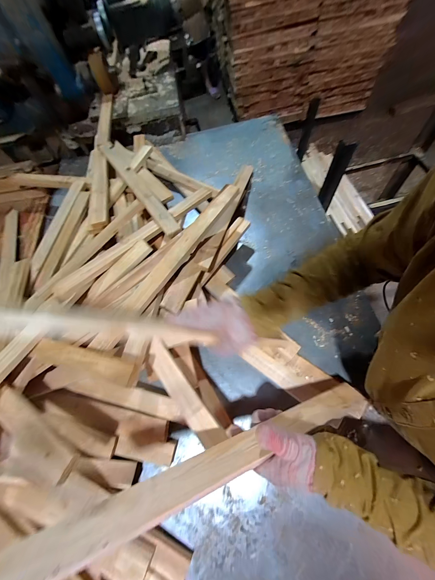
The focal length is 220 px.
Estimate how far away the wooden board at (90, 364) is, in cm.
39.0
